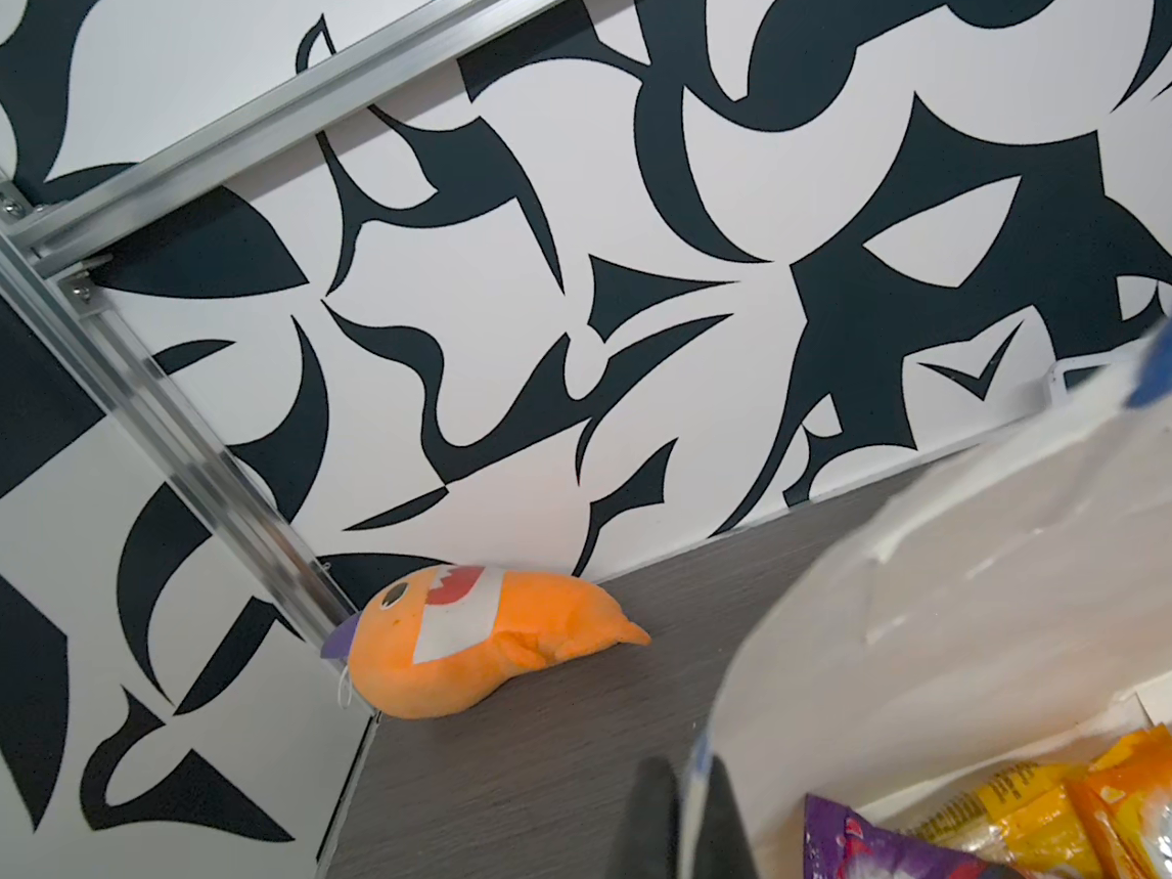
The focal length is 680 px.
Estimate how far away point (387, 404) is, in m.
0.55
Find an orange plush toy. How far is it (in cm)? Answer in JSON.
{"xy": [460, 628], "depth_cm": 48.9}
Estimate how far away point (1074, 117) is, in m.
0.48
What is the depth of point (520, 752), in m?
0.48
